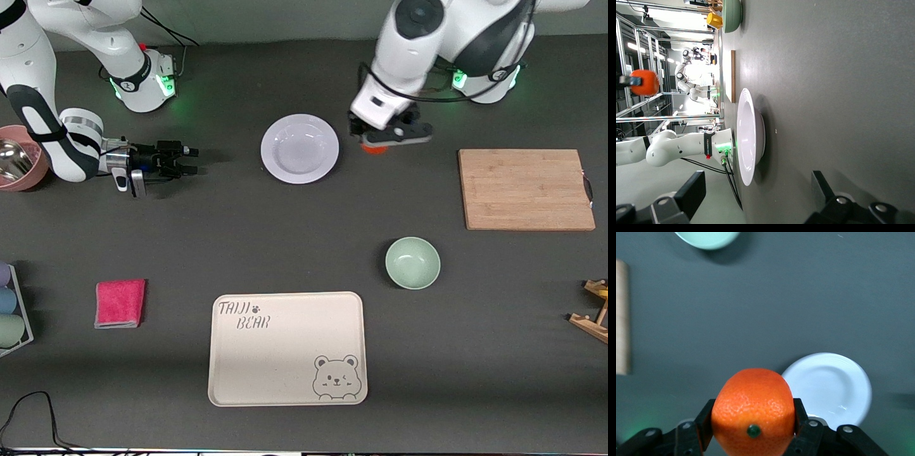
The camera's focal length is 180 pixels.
What's the length of the vector from the orange seen at [753, 411] to the plate seen at [828, 388], in centimeters? Answer in JSON.

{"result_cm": 35.5}

Looking at this photo, what's the depth of the orange seen at [753, 411], in centimeters? Answer in JSON.

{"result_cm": 12.9}

If I'm looking through this camera, how far away is the spot at [637, 364], in centimeters? Answer in JSON.

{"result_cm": 41.2}

Need depth of the spot at [701, 422] from the camera. [centimeters] Answer in JSON.

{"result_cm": 12.1}

How far from the camera would you say the plate seen at [828, 388] is, in centimeters? Answer in JSON.

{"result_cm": 44.2}

Depth reading at the spot at [656, 404], in centimeters? Answer in JSON.

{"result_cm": 43.8}

